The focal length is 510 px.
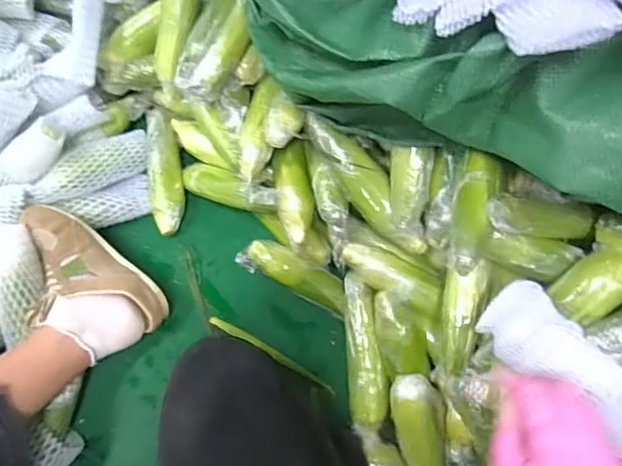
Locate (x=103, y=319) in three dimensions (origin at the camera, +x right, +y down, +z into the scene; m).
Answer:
(-0.280, 0.116, 0.672)

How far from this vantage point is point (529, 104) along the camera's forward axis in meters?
0.460

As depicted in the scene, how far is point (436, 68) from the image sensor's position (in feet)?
1.475

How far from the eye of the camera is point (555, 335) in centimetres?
52.2

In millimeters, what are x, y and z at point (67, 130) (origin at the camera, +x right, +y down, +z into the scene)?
(-375, -158, 765)

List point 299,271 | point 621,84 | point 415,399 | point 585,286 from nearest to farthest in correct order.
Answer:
point 621,84 → point 585,286 → point 415,399 → point 299,271

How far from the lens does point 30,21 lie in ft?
2.395

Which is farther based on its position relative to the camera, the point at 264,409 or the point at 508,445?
the point at 264,409

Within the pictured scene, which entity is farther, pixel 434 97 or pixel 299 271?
pixel 299 271

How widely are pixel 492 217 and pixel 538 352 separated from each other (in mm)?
149

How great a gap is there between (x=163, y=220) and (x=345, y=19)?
1.408 ft

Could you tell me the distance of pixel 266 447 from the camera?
1.700 ft

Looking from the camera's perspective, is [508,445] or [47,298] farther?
[47,298]

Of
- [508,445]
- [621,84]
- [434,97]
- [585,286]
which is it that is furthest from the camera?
[585,286]

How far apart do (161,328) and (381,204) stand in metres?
0.370

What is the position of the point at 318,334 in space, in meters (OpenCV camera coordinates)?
(0.010, 0.151, 0.754)

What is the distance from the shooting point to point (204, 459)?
484 millimetres

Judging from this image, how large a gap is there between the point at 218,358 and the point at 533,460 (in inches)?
13.94

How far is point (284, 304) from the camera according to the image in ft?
2.517

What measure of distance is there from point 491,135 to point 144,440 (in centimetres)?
58.9

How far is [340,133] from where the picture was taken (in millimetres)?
659

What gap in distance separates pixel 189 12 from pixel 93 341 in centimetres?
47.3

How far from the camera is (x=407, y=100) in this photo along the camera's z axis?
1.538 feet
